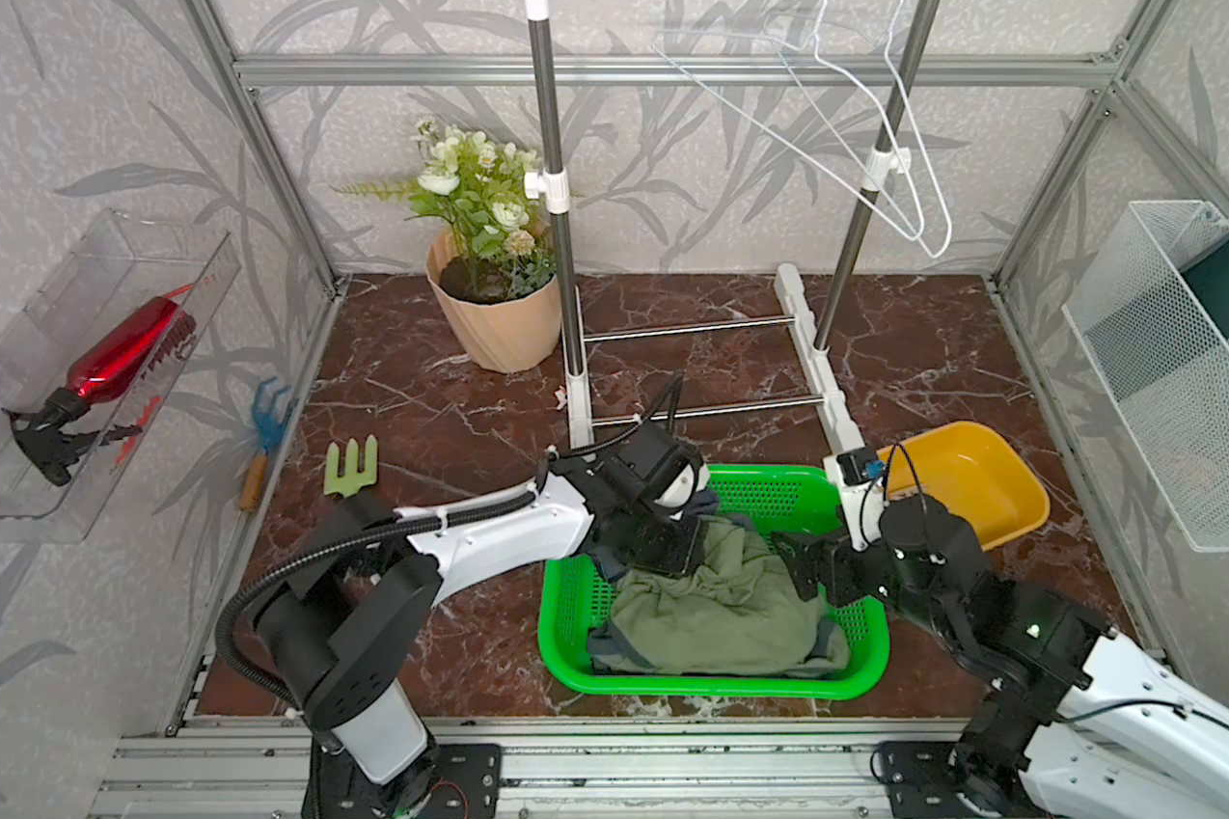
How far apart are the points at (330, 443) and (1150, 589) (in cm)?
113.4
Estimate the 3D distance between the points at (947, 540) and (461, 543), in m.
0.369
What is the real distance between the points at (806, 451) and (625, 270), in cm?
45.2
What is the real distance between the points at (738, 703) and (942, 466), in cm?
41.9
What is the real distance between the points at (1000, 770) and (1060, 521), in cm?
40.5
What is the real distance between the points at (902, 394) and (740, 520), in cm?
38.0
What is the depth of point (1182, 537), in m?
0.725
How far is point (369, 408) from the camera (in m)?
1.061
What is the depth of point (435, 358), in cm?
112.6
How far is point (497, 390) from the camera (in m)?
1.085
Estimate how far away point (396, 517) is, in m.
0.496
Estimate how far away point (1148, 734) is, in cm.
48.3
